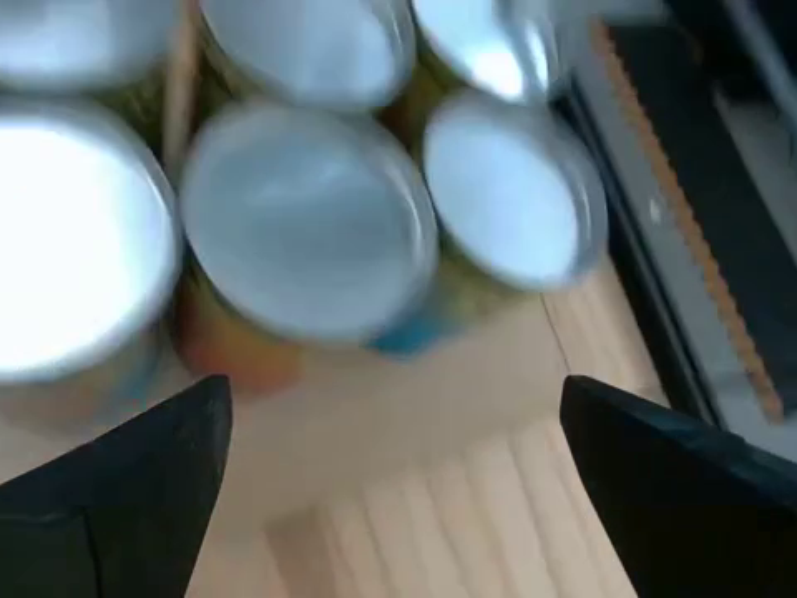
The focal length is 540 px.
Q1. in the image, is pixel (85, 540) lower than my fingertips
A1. Yes.

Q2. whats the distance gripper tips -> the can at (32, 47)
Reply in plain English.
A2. My estimate: 12.6 cm.

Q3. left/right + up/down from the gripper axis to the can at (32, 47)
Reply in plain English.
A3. You'd move 9.1 cm to the left and 6.9 cm up.

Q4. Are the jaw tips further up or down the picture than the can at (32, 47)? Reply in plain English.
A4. In the picture, the jaw tips appear further down.

